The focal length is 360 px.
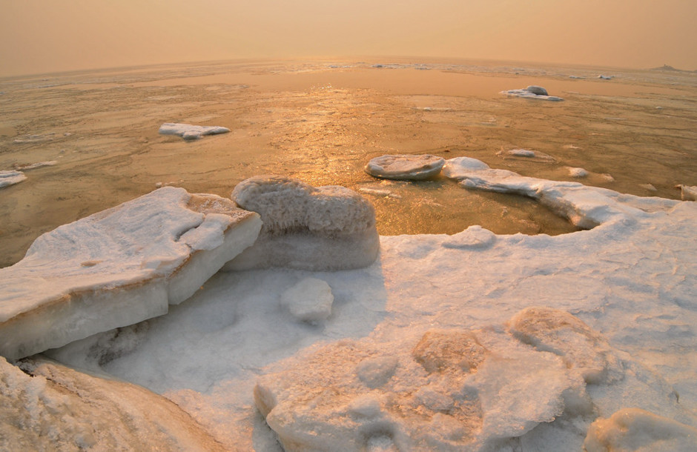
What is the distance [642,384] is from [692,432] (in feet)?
1.16

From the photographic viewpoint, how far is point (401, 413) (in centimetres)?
143

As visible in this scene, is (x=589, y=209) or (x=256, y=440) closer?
(x=256, y=440)

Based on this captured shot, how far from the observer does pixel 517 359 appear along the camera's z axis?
166 cm

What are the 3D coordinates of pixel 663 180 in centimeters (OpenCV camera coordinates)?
(420, -61, 479)

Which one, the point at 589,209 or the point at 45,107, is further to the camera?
the point at 45,107

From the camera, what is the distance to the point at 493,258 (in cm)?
280

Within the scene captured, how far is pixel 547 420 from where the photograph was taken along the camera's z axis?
4.38ft

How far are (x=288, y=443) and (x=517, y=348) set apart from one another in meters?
1.17

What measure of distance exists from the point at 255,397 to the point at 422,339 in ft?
2.82

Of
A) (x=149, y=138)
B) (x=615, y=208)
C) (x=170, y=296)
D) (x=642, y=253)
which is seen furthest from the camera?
(x=149, y=138)

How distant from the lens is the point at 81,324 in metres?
1.74

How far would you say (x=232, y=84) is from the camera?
55.2ft

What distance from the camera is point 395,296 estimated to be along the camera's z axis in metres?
2.38

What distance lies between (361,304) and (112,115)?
33.3ft

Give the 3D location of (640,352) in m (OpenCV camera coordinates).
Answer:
(1.52, 0.66, 1.87)

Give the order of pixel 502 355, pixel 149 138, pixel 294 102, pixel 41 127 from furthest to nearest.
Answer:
pixel 294 102 > pixel 41 127 > pixel 149 138 > pixel 502 355

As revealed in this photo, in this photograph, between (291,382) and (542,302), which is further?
(542,302)

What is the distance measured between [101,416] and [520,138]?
729 centimetres

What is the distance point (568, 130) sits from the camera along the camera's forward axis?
7559 millimetres

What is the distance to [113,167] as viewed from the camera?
535 centimetres

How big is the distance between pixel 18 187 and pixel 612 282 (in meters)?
6.43

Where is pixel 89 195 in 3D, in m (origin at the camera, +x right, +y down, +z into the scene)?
(-3.11, -0.37, 4.31)
